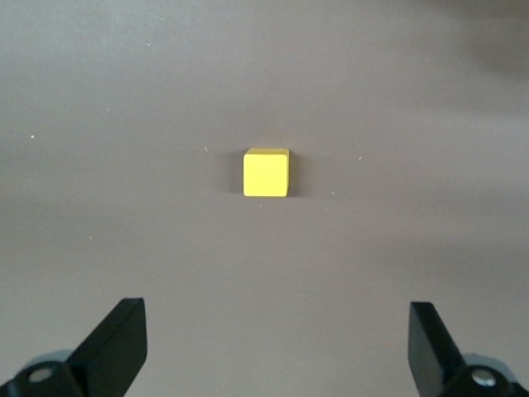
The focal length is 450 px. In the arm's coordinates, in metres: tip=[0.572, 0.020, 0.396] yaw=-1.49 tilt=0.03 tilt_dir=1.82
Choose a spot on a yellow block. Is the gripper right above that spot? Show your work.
Yellow block: at (266, 165)
Spot straight below the gripper: (310, 158)
Gap right in the picture ≈ -0.049 m
Gap up in the picture ≈ -0.001 m
Picture right, in the arm's axes = (cos(yaw), sin(yaw)) = (cos(-1.49), sin(-1.49)) = (0.081, -0.997)
Picture up, in the arm's axes = (-sin(yaw), cos(yaw)) = (0.997, 0.081)
Move = gap right × picture right + gap up × picture up = -0.049 × (0.081, -0.997) + (-0.001) × (0.997, 0.081) = (-0.005, 0.049) m
Goal = tip + move = (0.572, 0.020) + (-0.005, 0.049) = (0.567, 0.069) m
Distance to move = √((-0.005)² + 0.049²) = 0.049 m
Lined up (within 0.02 m)? 0.049 ≥ 0.02, so no
